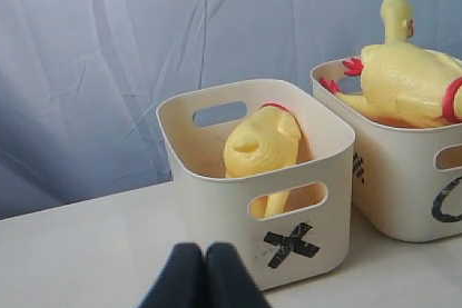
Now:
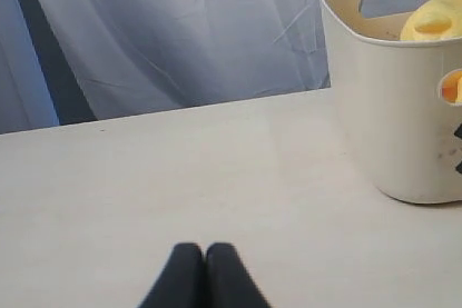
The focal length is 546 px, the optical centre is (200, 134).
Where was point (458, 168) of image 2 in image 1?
[269, 264]
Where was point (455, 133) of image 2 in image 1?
[265, 240]
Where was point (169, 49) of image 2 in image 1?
[27, 143]
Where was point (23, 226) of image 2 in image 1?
out of view
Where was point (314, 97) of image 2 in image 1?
[162, 190]
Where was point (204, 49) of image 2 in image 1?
[61, 143]
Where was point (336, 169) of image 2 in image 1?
hidden
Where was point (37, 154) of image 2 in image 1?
out of view
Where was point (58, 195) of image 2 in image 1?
out of view
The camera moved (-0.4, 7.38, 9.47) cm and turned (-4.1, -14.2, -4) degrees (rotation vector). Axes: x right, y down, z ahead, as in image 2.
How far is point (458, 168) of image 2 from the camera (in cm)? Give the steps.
Same point in image 1: (269, 264)
Lens distortion: small
Corrected for the turn = (269, 264) rotated by (4.1, 14.2, 4) degrees = (403, 240)
Shift in y = 240 - 168 = 72 px
Pixels from centre = 240 - 134 = 106 px
Depth = (focal length × move down - pixels from centre × move ahead) / shift = (546 × 7.38 - 106 × 9.47) / 72 = (4029.48 - 1003.82) / 72 = 3025.66 / 72 = 42.0 cm
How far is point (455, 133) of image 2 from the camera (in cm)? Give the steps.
Same point in image 1: (265, 240)
Lens distortion: small
Corrected for the turn = (265, 240) rotated by (4.1, 14.2, 4) degrees = (401, 214)
Shift in y = 214 - 133 = 81 px
Pixels from centre = 214 - 134 = 80 px
Depth = (focal length × move down - pixels from centre × move ahead) / shift = (546 × 7.38 - 80 × 9.47) / 81 = (4029.48 - 757.6) / 81 = 3271.88 / 81 = 40.4 cm
